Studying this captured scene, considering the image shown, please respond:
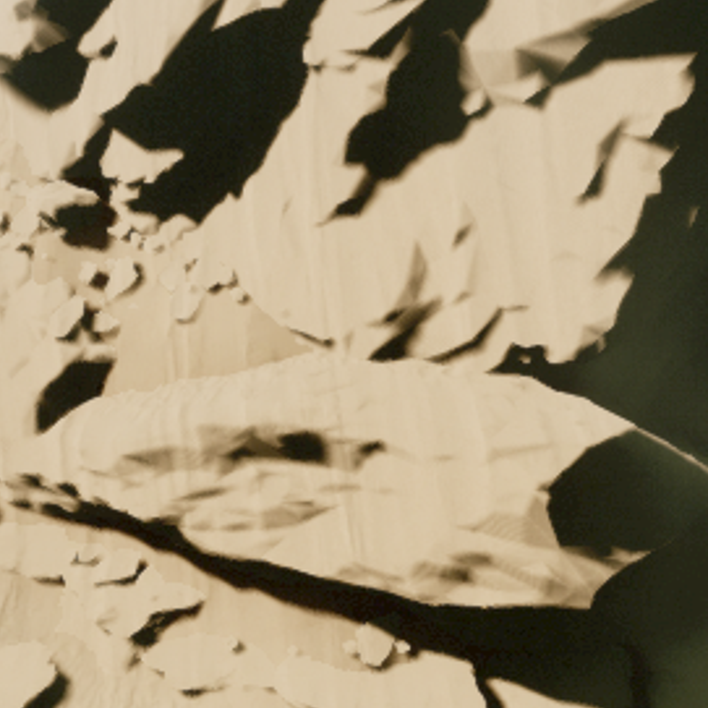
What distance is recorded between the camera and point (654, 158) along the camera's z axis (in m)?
14.3

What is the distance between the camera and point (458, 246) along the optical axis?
1608 centimetres

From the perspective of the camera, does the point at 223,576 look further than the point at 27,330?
No

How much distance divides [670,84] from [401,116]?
16.5ft

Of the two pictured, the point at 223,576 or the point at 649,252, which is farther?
the point at 223,576

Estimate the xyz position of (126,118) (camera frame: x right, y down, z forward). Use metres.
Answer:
(-5.19, -5.33, 19.11)

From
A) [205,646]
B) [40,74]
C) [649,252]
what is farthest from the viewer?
[40,74]

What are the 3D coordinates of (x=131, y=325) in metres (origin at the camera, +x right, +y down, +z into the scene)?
(-4.91, -0.61, 18.41)

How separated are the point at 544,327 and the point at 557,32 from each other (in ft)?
16.5

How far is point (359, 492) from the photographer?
15.5 metres

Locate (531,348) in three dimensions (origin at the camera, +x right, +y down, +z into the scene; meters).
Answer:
(3.34, -0.08, 15.80)

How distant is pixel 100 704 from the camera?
51.4 feet

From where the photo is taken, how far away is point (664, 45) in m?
13.9

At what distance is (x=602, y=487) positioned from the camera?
15.2 m

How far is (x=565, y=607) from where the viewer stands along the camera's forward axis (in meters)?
14.6

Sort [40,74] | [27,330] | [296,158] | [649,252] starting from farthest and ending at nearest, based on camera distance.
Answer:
[40,74], [27,330], [296,158], [649,252]

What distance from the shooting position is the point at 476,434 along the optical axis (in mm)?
14693

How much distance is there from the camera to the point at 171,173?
740 inches

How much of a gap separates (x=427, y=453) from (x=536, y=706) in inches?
207

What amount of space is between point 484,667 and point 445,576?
8.55ft

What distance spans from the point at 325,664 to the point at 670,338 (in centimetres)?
911

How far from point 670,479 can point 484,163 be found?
6840 millimetres

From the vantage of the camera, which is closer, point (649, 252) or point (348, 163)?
point (649, 252)
